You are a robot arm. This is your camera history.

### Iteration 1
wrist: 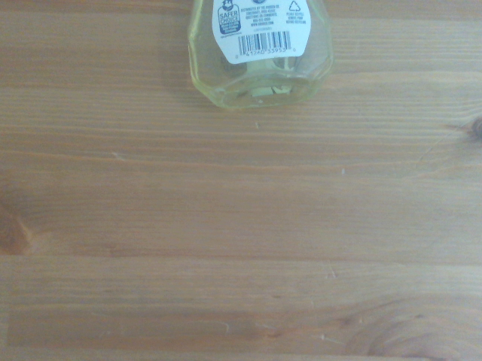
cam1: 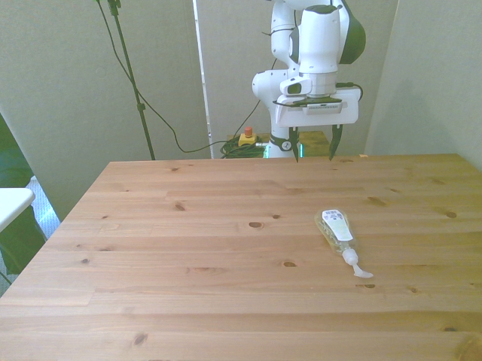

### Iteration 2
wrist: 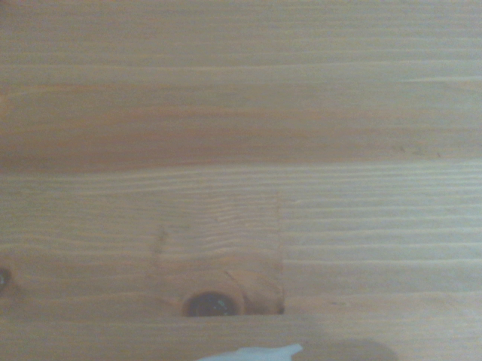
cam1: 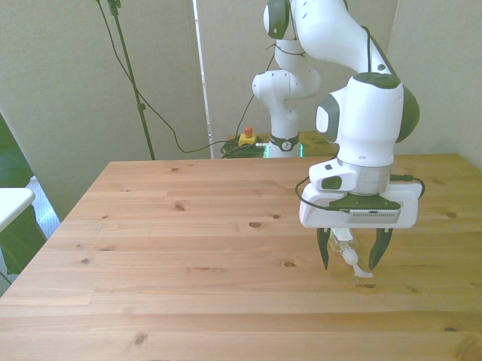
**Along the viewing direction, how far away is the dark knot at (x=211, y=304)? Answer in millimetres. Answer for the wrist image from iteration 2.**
171 millimeters

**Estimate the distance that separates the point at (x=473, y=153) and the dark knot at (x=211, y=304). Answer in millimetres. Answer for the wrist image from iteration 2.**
122 millimeters

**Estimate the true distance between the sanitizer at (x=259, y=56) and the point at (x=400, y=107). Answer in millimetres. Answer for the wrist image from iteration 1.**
86 millimeters

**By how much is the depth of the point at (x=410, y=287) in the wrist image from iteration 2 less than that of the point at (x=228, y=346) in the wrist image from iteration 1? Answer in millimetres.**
59 millimeters

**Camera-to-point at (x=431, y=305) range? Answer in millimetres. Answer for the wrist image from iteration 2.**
173 millimeters

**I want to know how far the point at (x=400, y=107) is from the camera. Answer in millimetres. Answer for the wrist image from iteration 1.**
252 millimeters

